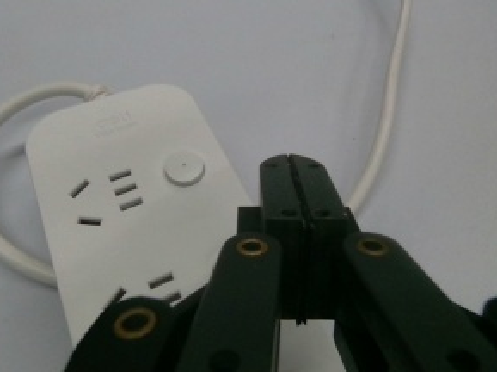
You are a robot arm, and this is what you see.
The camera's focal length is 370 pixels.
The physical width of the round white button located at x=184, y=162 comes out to 1.4 centimetres.
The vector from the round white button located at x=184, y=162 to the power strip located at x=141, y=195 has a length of 1.9 centimetres.
